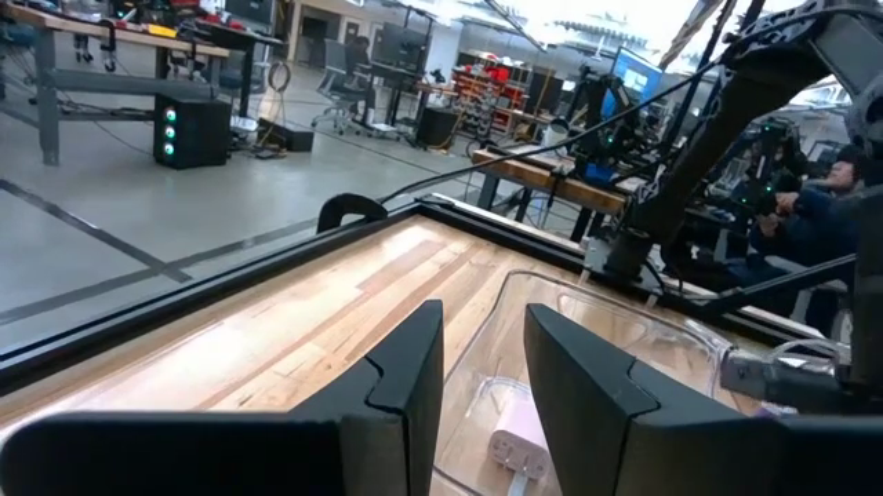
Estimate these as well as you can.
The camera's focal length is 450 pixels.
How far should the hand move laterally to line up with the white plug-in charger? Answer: My estimate is 1.6 inches right.
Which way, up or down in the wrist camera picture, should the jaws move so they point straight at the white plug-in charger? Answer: Down, in the camera frame.
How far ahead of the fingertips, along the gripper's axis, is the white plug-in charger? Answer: 5.9 inches from the fingertips.
